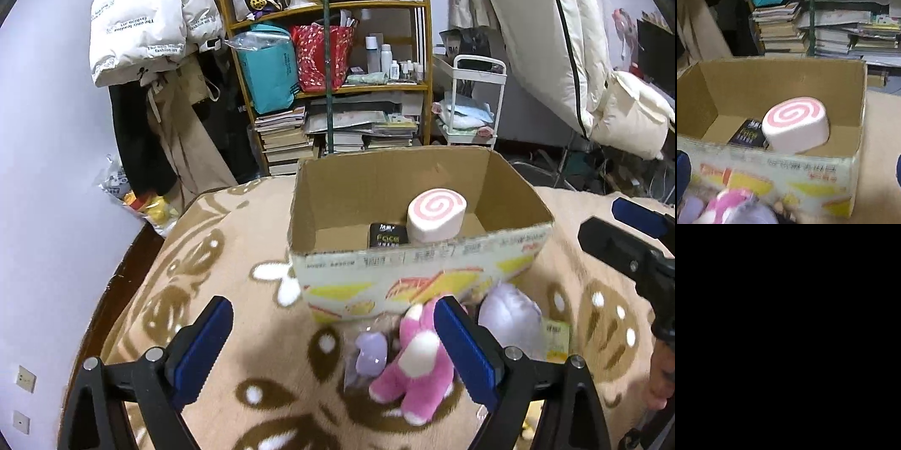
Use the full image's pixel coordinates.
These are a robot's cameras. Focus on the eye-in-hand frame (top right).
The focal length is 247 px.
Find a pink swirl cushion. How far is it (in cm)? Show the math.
Pixel: (795, 123)
Opposite edges: (764, 136), (827, 115)
Size in pixels = √((827 − 764)² + (136 − 115)²) = 66 px
Physical size ≈ 7.9 cm
Depth = focal length × physical size ÷ size in pixels = 247 × 7.9 ÷ 66 = 29.6 cm
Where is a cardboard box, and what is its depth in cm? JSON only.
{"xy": [836, 169], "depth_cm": 17.8}
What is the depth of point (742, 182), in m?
0.238
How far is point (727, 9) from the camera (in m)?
1.151
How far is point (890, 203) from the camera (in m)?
0.237
